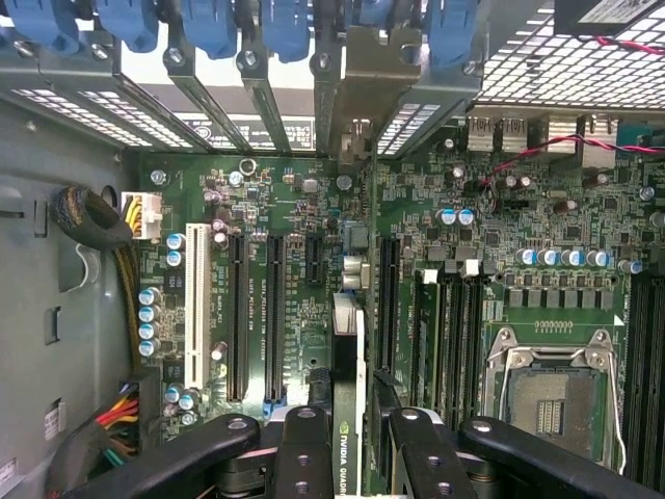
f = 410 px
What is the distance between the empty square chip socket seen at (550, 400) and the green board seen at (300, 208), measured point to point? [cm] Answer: 17.8 centimeters
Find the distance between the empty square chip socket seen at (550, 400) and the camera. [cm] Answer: 23.0 centimeters
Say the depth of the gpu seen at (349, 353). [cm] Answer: 13.6 centimeters
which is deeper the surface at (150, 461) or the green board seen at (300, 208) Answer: The green board seen at (300, 208)
